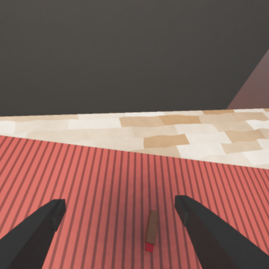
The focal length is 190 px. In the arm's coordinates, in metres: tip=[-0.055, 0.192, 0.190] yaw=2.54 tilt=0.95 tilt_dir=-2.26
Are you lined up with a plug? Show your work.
Plug: pixel (151, 231)
Going straight down, the gripper lands at: (109, 241)
Offset right in the image: about 0.045 m
Offset up in the image: about 0.008 m
Image right, in the arm's axes = (cos(yaw), sin(yaw)) = (cos(2.54), sin(2.54)) = (-0.824, 0.566)
Image up, in the arm's axes = (-sin(yaw), cos(yaw)) = (-0.566, -0.824)
Move = offset right * image right + offset up * image up = 0.045 * (-0.824, 0.566) + 0.008 * (-0.566, -0.824) = (-0.042, 0.019) m
Goal = tip + move = (-0.055, 0.192) + (-0.042, 0.019) = (-0.097, 0.211) m
Length of the move = sqrt((-0.042)^2 + 0.019^2) = 0.046 m
Lined up (within 0.02 m)? 0.046 >= 0.02, so no
